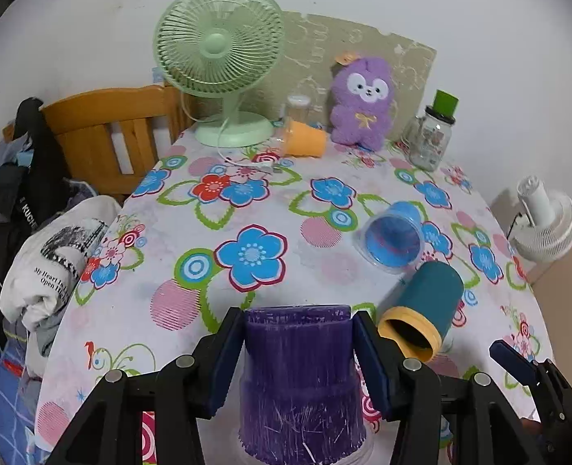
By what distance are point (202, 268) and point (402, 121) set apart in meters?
0.585

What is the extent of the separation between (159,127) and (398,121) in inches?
25.02

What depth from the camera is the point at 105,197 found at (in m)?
0.544

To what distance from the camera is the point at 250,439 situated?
0.269 feet

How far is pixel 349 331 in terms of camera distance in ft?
0.323

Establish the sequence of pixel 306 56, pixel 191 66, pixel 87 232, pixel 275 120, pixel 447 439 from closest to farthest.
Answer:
pixel 447 439, pixel 191 66, pixel 87 232, pixel 306 56, pixel 275 120

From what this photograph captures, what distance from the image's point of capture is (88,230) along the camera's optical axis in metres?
0.421

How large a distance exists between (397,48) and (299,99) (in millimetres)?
271

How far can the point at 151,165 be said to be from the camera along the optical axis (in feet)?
2.155

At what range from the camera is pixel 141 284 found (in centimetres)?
24.6

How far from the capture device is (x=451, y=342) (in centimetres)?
22.2

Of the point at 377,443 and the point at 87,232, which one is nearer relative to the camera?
the point at 377,443

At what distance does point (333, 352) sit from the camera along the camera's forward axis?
9.2 cm

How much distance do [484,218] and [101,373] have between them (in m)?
0.660

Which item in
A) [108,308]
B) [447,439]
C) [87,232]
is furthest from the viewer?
[87,232]

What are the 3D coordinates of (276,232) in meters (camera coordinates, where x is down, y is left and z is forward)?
(0.001, 0.012, 0.318)

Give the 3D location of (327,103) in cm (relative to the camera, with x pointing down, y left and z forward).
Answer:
(-31.5, -9.7, 54.8)

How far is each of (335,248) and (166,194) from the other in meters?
0.262

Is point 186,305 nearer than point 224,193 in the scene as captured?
Yes

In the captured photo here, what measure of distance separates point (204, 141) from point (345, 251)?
0.359 metres

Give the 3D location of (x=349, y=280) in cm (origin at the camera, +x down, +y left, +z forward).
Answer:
(5.4, -7.2, 27.6)

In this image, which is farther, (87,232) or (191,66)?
(87,232)
